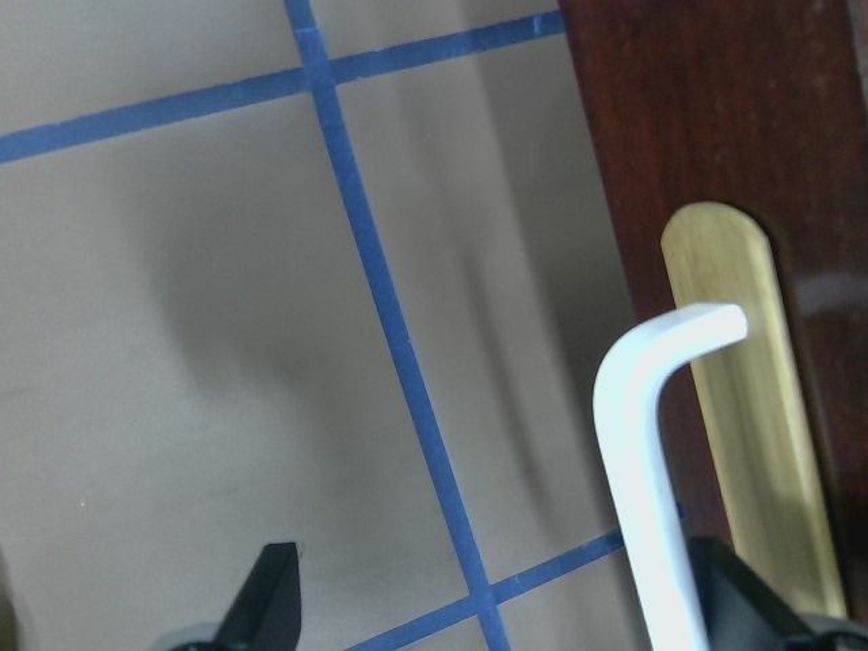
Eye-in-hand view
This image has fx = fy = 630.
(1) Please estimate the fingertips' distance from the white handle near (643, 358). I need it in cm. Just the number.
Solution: 6.7
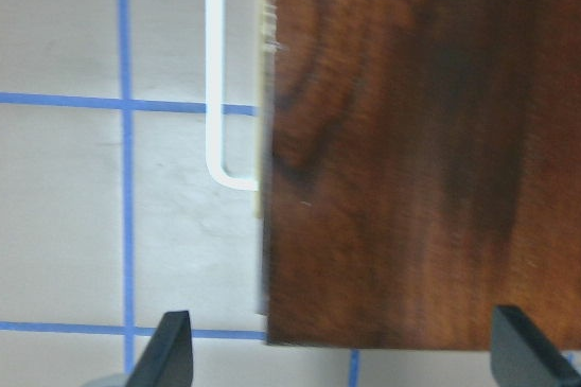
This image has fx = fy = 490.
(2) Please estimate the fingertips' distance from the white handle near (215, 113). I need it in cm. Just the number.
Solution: 34.4
